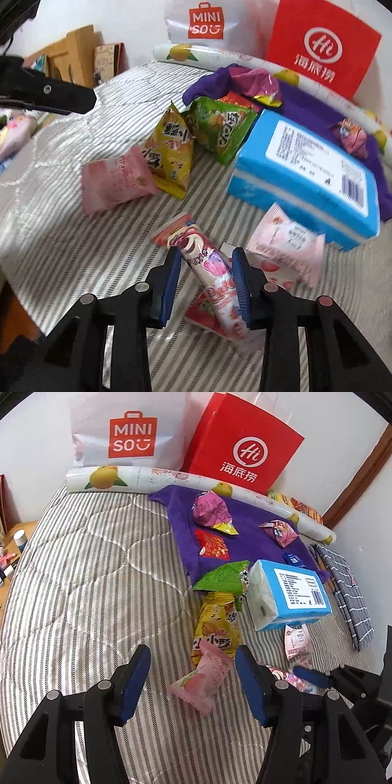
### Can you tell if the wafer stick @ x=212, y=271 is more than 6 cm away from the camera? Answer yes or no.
yes

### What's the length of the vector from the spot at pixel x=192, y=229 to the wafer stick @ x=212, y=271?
About 3.6 cm apart.

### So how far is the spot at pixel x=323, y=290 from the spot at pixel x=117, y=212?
My estimate is 21.4 cm.

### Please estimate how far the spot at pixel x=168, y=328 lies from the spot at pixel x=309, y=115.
Around 39.6 cm, point to point.

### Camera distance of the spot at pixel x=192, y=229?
It's 13.8 cm away.

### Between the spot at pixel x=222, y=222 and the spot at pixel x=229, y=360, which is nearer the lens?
Pretty sure it's the spot at pixel x=229, y=360.

